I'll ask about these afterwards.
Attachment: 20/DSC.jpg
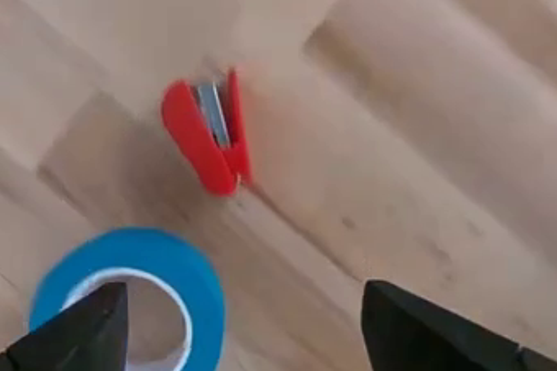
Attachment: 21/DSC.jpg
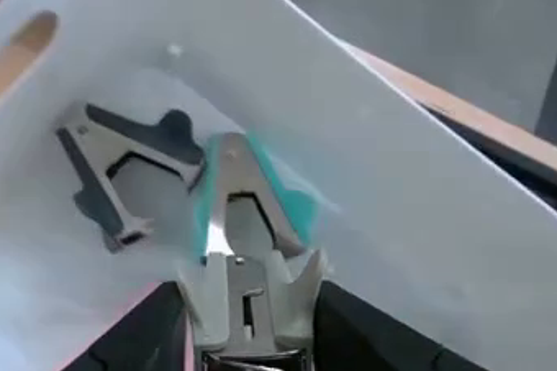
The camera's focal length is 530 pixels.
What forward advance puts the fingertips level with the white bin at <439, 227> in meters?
0.071 m

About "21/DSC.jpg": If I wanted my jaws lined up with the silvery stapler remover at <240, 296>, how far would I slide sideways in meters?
Left: 0.003 m

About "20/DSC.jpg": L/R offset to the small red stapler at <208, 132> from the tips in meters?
Left: 0.009 m

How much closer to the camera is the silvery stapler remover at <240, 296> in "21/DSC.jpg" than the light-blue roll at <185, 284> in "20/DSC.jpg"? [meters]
0.057 m

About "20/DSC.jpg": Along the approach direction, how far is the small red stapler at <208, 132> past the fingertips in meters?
0.066 m

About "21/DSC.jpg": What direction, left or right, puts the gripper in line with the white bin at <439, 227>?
Right

